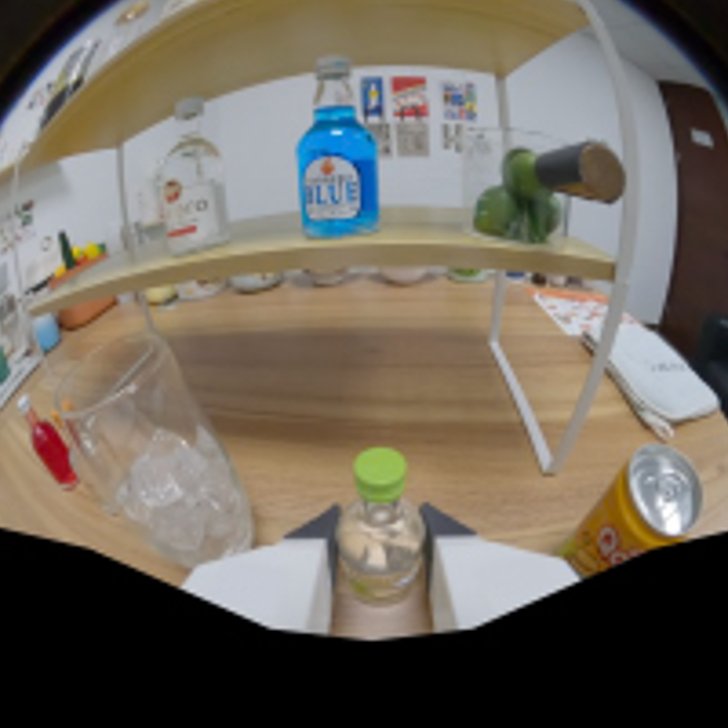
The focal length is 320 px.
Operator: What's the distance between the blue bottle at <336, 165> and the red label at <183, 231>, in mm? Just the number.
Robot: 90
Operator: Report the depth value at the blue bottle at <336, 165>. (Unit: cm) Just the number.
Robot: 11.9
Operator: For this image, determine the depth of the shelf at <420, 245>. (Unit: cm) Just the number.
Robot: 12.4
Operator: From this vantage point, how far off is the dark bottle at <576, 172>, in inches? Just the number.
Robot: 2.6
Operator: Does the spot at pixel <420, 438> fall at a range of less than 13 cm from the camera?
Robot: Nope.
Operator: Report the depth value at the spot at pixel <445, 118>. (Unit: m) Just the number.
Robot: 1.380
